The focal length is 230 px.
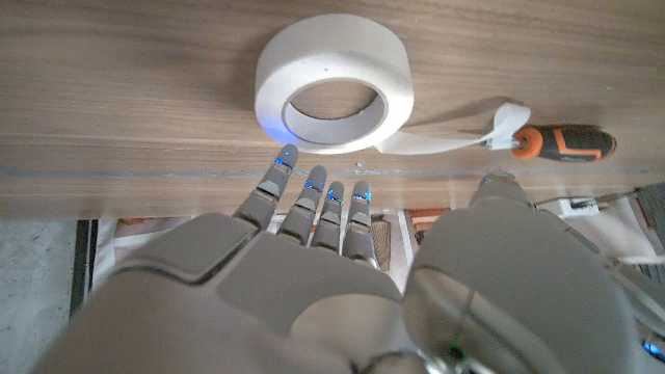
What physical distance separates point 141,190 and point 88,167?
0.099 m

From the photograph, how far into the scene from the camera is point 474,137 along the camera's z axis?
20.3cm

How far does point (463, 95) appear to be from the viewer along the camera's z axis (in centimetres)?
16.1

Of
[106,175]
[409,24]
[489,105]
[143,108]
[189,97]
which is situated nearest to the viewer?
[409,24]

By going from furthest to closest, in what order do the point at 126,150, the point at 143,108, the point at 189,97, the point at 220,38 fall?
the point at 126,150 > the point at 143,108 > the point at 189,97 > the point at 220,38

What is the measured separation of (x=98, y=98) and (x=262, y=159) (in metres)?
0.152

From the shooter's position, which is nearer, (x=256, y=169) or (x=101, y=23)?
(x=101, y=23)

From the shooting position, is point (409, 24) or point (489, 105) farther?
point (489, 105)

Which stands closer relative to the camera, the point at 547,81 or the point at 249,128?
the point at 547,81

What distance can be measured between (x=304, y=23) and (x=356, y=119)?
6.7 centimetres

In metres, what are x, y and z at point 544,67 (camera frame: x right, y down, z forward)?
(0.122, -0.070, 0.135)

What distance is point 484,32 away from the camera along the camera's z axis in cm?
12.2

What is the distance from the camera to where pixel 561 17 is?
0.365ft

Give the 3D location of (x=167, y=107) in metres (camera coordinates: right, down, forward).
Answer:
(-0.156, -0.075, 0.212)

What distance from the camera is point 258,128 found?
0.228 meters

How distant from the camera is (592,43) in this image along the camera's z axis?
12.1cm

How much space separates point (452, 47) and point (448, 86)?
2.9 centimetres

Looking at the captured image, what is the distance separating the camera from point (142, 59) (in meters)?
0.164

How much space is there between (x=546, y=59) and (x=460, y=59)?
0.150 feet

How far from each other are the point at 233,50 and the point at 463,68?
0.478 feet

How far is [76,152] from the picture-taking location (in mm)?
334

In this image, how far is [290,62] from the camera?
0.396 feet

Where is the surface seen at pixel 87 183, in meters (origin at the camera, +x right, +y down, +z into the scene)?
(-0.499, -0.022, 0.462)
